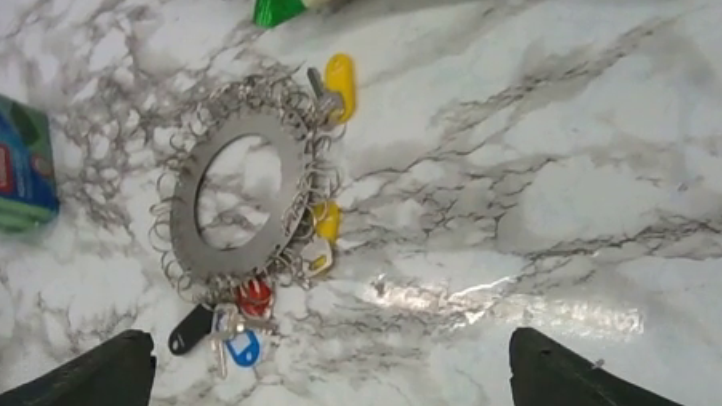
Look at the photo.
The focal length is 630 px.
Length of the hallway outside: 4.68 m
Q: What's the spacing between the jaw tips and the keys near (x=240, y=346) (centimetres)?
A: 27.8
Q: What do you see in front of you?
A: A large grey ring fringed with small metal loops, with keys and colourful tags attached, lies on a white and grey marbled surface, with parts of green and blue items at the edges and two dark gripper fingers at the bottom.
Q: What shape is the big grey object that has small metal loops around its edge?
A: A flat ring
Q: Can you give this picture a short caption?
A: Key ring on a marbled surface
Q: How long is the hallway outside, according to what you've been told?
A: The hallway outside is 4.68 m long.
